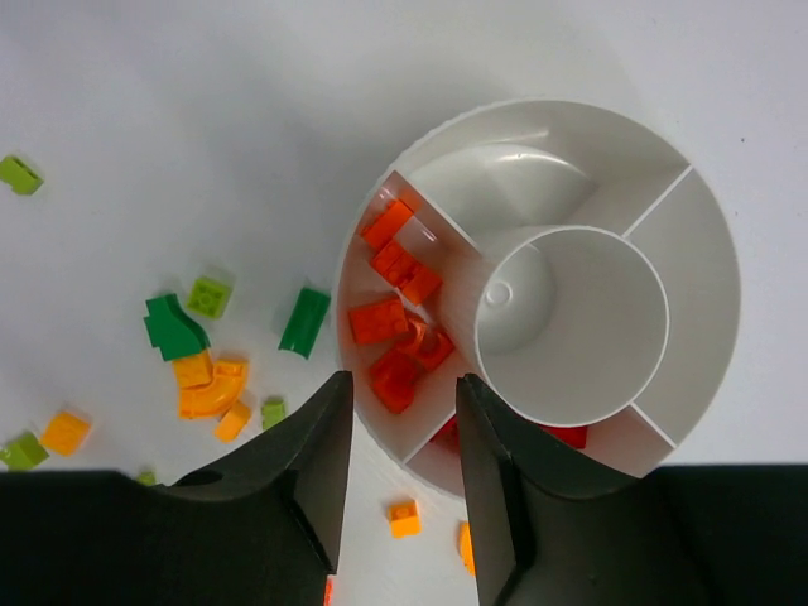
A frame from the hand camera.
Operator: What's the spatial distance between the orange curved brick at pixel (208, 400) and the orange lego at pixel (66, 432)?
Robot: I get 7.4 centimetres.
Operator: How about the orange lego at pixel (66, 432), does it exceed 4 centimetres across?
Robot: no
